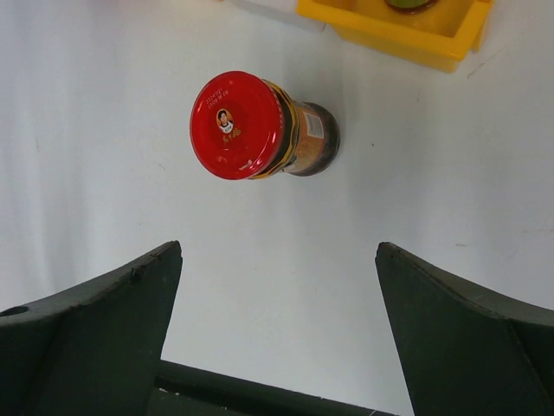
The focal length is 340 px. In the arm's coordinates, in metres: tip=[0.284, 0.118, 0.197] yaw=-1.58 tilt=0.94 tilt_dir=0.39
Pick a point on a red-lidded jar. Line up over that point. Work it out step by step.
Red-lidded jar: pixel (251, 133)
Spot straight below the gripper: (372, 219)
Gap right in the image ≈ -0.040 m
Gap up in the image ≈ 0.059 m
Image right, in the arm's axes = (cos(yaw), sin(yaw)) = (cos(-1.58), sin(-1.58)) = (-0.009, -1.000)
Image up, in the arm's axes = (-sin(yaw), cos(yaw)) = (1.000, -0.009)
Move = gap right × image right + gap up × image up = -0.040 × (-0.009, -1.000) + 0.059 × (1.000, -0.009) = (0.059, 0.039) m
New position = tip + move = (0.284, 0.118) + (0.059, 0.039) = (0.343, 0.157) m
Distance to move = √(0.059² + 0.039²) = 0.071 m
Already lined up (within 0.02 m)? 0.071 ≥ 0.02, so no
